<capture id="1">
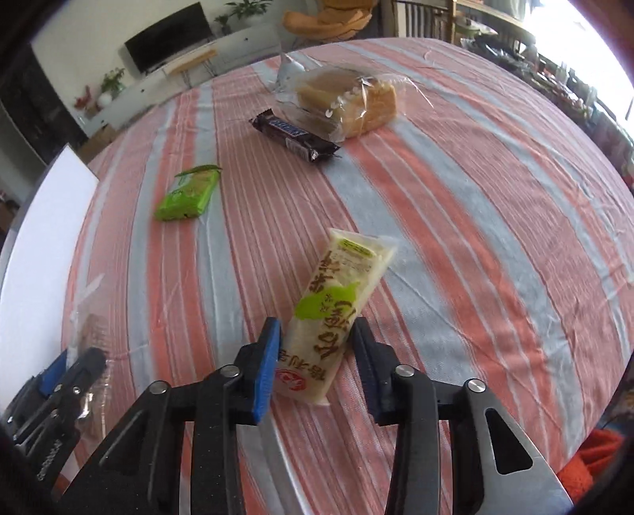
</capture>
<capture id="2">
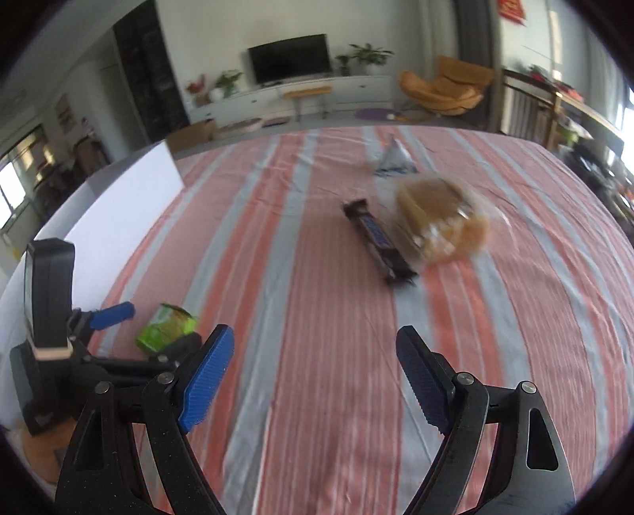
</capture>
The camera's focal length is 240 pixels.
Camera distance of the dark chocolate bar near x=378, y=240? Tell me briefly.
Roughly 20 cm.

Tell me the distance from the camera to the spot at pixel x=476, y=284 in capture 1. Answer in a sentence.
I'd say 12 cm.

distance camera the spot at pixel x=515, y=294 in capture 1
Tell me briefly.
Roughly 12 cm.

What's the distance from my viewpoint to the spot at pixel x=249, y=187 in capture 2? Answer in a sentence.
I'd estimate 34 cm.

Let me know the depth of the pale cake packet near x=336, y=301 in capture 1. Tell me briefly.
12 cm or so.

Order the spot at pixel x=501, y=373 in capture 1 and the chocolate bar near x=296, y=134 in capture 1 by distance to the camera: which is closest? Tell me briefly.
The spot at pixel x=501, y=373 in capture 1, I think.

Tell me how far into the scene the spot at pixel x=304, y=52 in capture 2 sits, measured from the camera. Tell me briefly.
Somewhere near 191 cm.

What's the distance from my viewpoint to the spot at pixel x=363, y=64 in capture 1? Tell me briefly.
About 29 cm.

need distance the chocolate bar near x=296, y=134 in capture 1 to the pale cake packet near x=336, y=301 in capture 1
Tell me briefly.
Roughly 14 cm.

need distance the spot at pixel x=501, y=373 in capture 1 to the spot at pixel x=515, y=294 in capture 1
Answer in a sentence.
They're about 5 cm apart.

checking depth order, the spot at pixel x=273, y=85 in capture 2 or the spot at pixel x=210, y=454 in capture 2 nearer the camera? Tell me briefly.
The spot at pixel x=210, y=454 in capture 2.

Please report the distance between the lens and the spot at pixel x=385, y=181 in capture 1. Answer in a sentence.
It's 17 cm away.

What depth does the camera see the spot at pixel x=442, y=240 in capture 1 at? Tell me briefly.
Somewhere near 14 cm.

